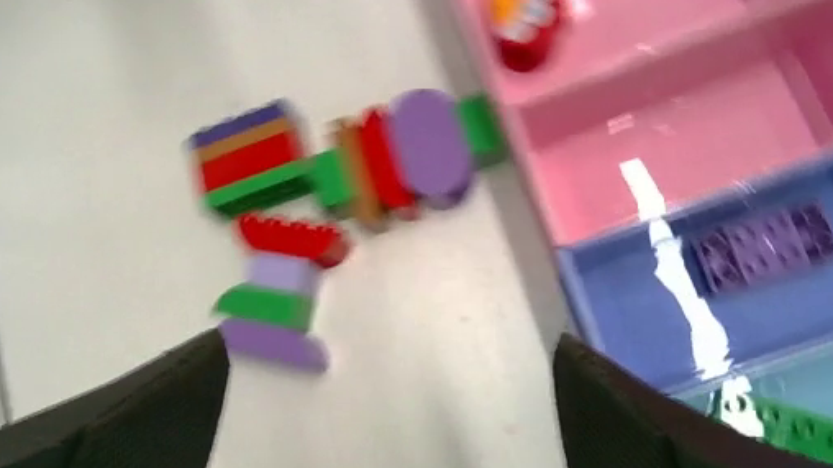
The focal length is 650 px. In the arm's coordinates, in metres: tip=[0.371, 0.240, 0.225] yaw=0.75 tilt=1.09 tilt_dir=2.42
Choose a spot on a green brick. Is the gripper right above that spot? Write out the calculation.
Green brick: at (807, 432)
Where the gripper would land: (478, 380)
Gap right in the image ~ 0.161 m
Gap up in the image ~ -0.027 m
Image right, in the arm's axes = (cos(yaw), sin(yaw)) = (cos(0.75), sin(0.75)) = (0.732, 0.682)
Image up, in the arm's axes = (-sin(yaw), cos(yaw)) = (-0.682, 0.732)
Move = gap right * image right + gap up * image up = 0.161 * (0.732, 0.682) + (-0.027) * (-0.682, 0.732) = (0.136, 0.090) m
Target = tip + move = (0.371, 0.240) + (0.136, 0.090) = (0.507, 0.330) m
Length of the move = sqrt(0.136**2 + 0.090**2) = 0.163 m
Lined up (within 0.02 m)? 0.163 >= 0.02, so no
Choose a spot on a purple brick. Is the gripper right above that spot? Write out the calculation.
Purple brick: at (768, 250)
Where the gripper would land: (478, 380)
Gap right in the image ~ 0.149 m
Gap up in the image ~ 0.062 m
Image right, in the arm's axes = (cos(yaw), sin(yaw)) = (cos(0.75), sin(0.75)) = (0.732, 0.682)
Image up, in the arm's axes = (-sin(yaw), cos(yaw)) = (-0.682, 0.732)
Move = gap right * image right + gap up * image up = 0.149 * (0.732, 0.682) + 0.062 * (-0.682, 0.732) = (0.067, 0.147) m
Target = tip + move = (0.371, 0.240) + (0.067, 0.147) = (0.438, 0.387) m
Length of the move = sqrt(0.067**2 + 0.147**2) = 0.162 m
Lined up (within 0.02 m)? 0.162 >= 0.02, so no
